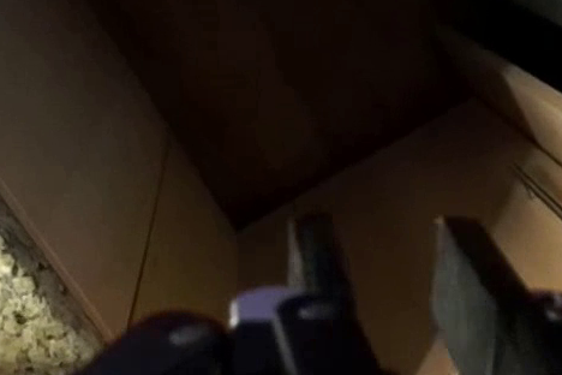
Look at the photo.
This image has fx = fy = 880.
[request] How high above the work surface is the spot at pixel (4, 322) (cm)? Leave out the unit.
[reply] 0
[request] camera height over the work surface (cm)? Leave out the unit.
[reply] 48
